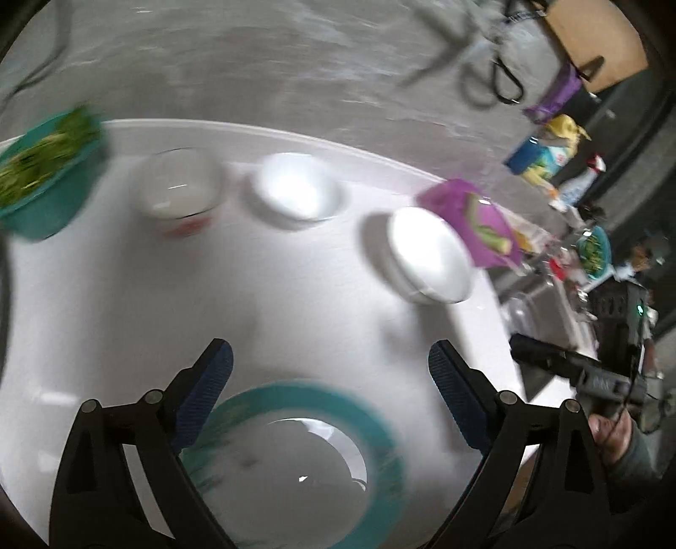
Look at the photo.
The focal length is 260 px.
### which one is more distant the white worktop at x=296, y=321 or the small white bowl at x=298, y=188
small white bowl

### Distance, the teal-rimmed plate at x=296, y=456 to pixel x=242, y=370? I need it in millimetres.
97

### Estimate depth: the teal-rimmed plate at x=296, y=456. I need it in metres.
0.210

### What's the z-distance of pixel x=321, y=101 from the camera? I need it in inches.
13.2

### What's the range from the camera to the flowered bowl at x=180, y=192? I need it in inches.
11.2

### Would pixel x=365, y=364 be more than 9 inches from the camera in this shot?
Yes

